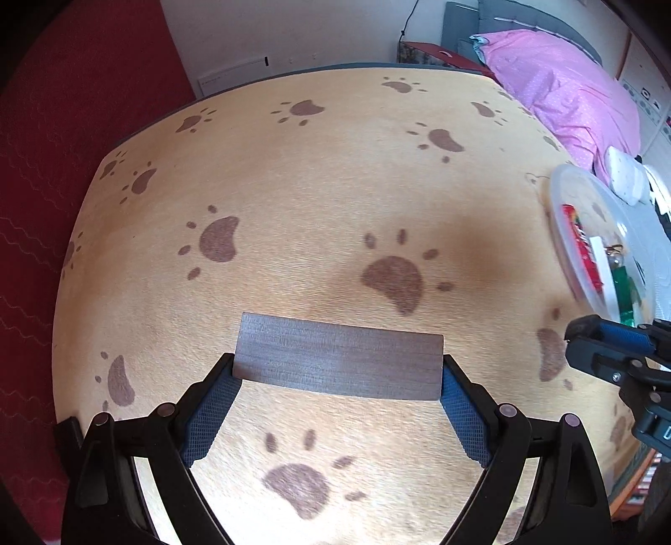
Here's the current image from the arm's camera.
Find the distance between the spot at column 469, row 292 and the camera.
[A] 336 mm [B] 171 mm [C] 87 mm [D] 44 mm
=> B
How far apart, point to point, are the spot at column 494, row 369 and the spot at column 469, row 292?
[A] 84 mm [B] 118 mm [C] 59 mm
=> C
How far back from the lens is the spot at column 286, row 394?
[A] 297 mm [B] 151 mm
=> B
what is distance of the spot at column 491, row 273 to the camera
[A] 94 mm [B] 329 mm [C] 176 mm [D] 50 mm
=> C
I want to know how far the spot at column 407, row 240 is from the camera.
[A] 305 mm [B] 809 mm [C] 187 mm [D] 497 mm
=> C
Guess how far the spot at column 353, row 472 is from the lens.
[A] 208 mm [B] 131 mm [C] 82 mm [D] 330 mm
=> B
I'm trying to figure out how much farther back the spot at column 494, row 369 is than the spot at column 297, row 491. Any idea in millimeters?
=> 24 mm
